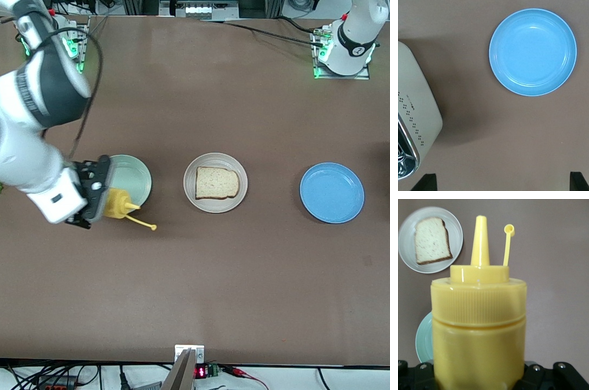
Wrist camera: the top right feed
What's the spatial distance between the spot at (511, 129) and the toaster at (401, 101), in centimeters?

My estimate is 28.2 centimeters.

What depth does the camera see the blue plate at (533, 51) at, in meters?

About 0.511 meters from the camera.

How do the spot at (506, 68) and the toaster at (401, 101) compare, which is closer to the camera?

Closer: the toaster at (401, 101)

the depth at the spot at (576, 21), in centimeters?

The camera is 48.9 centimeters from the spot at (576, 21).

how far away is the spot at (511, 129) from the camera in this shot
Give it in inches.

23.2 inches from the camera.

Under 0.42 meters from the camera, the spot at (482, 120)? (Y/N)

N

